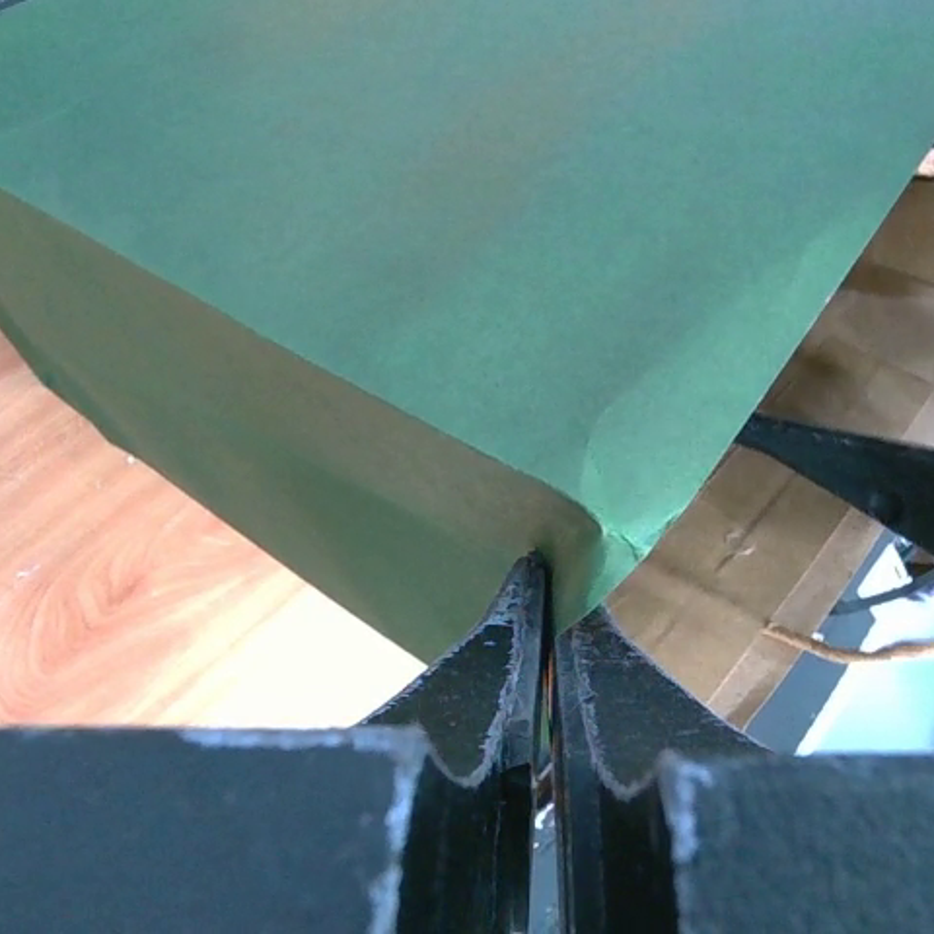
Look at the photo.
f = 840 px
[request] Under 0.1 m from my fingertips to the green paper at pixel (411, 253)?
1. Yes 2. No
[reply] 1.
